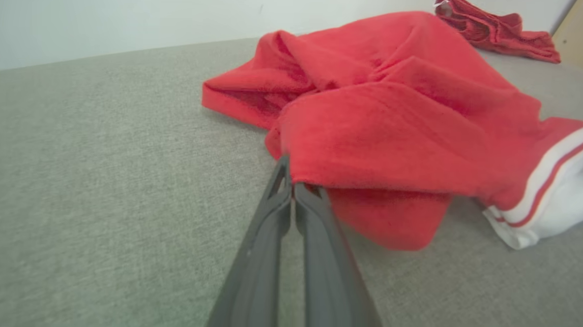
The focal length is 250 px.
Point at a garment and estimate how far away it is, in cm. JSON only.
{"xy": [406, 129], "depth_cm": 10.6}
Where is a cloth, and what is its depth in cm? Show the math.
Position in the image: (492, 31)
Edges: (488, 50), (501, 15)
Size in the image = sqrt((501 - 488)**2 + (50 - 15)**2) = 37 px
Physical size ~ 4.9 cm
Distance = focal length * physical size / size in the image = 250 * 4.9 / 37 = 33.1 cm
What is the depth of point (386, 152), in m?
0.101
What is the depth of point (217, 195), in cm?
14.2
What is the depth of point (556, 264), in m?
0.135
